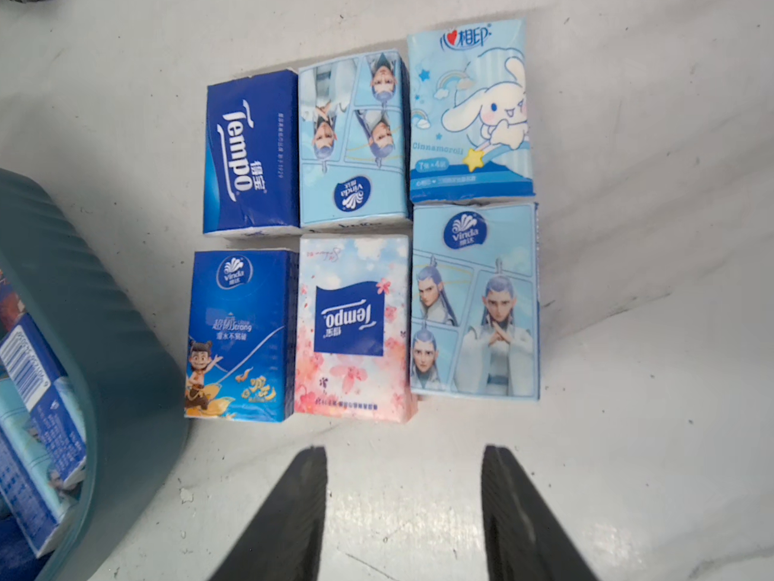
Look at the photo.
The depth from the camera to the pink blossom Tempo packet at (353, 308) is 0.173 m.
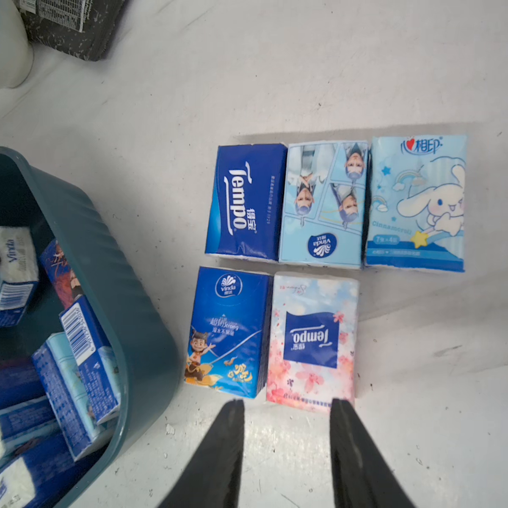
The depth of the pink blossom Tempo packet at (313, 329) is 0.170 m.
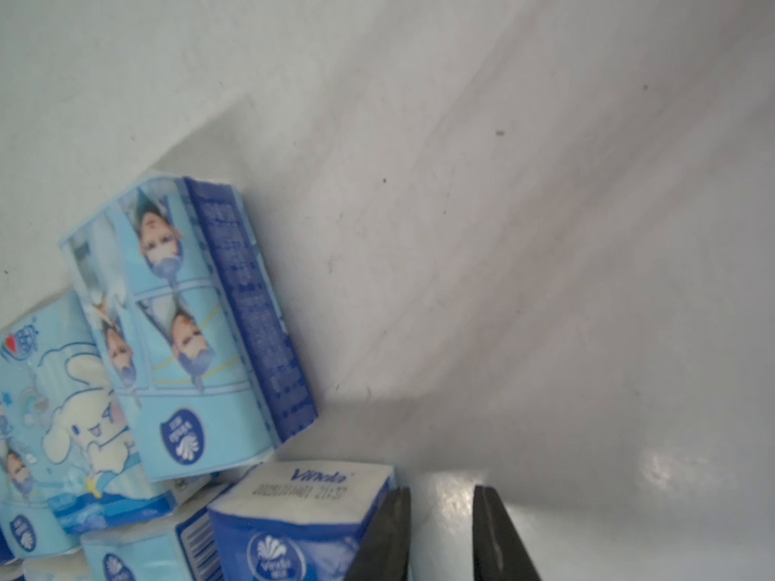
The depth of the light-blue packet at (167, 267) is 0.088 m.
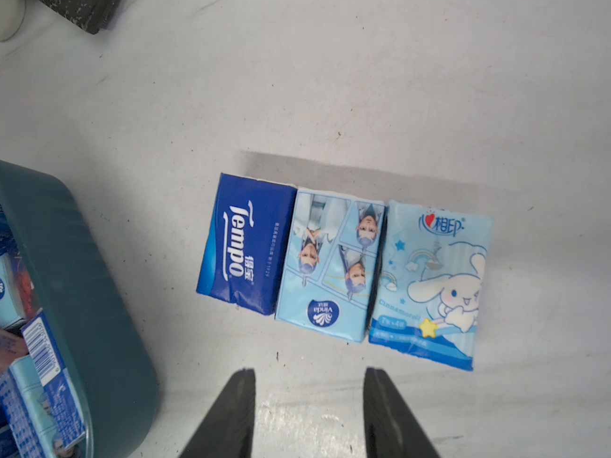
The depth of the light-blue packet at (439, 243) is 0.159 m.
